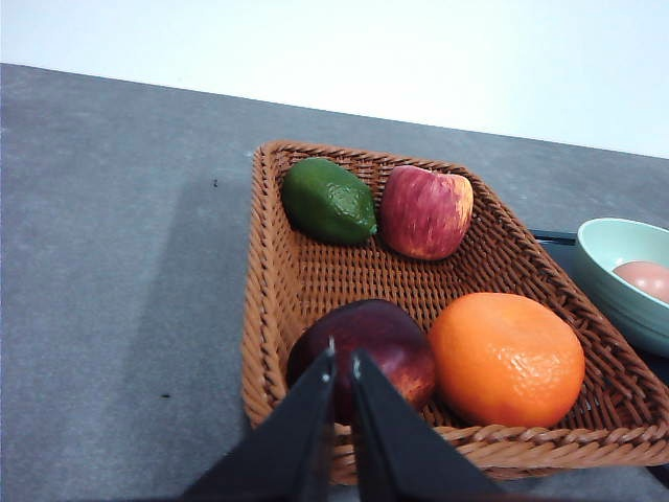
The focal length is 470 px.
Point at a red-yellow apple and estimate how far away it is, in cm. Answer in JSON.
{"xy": [427, 210], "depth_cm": 34.0}
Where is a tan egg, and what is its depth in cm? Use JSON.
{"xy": [644, 280], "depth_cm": 38.8}
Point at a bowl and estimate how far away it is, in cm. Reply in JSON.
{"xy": [617, 291], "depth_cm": 31.8}
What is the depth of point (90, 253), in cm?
32.9
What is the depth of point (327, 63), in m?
0.69
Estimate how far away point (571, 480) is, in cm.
24.8
